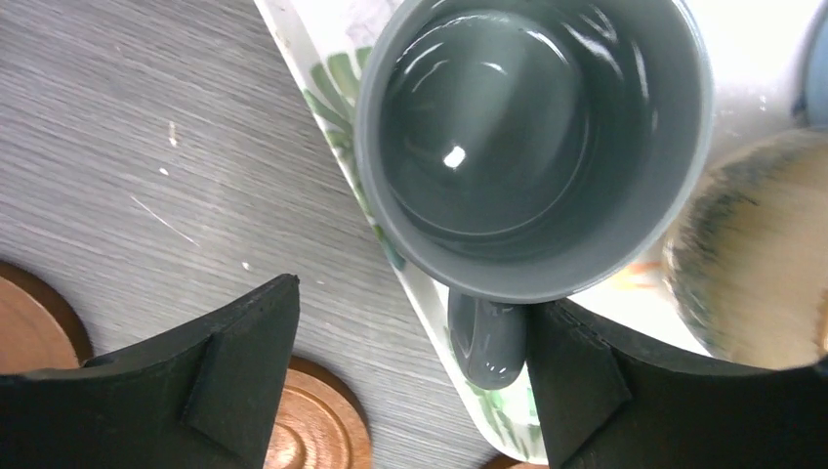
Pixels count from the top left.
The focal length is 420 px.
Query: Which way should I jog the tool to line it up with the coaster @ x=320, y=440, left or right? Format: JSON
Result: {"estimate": "left"}
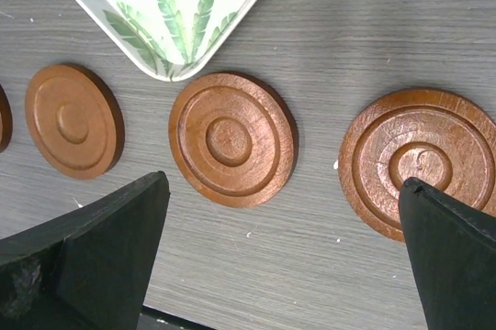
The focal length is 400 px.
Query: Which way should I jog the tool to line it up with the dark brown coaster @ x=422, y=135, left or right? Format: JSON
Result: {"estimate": "right"}
